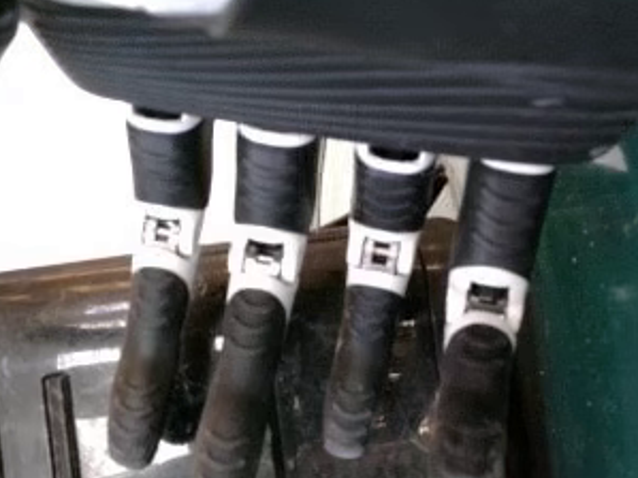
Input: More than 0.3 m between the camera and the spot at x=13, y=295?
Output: No
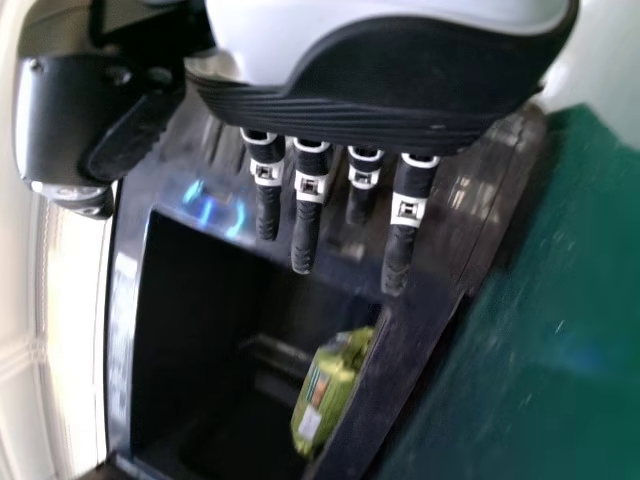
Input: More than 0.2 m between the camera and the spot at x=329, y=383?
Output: Yes
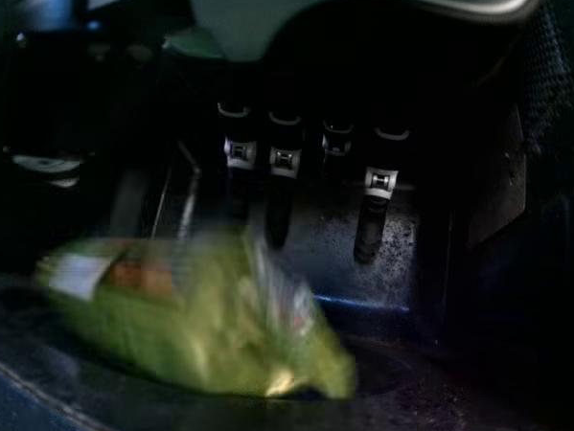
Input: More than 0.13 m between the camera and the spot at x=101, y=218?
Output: Yes
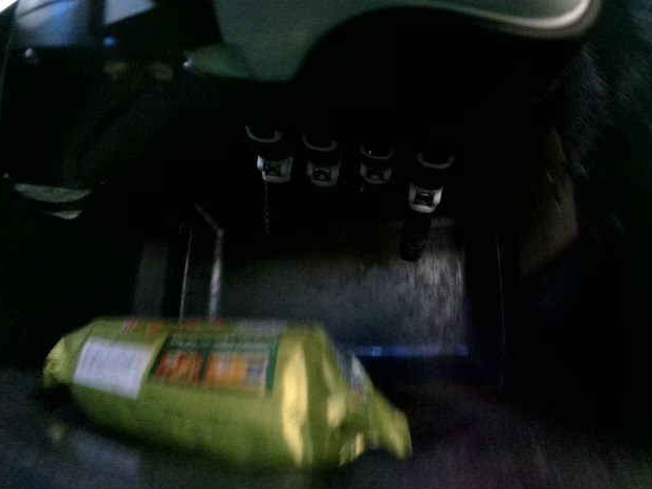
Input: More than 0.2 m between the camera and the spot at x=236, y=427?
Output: No
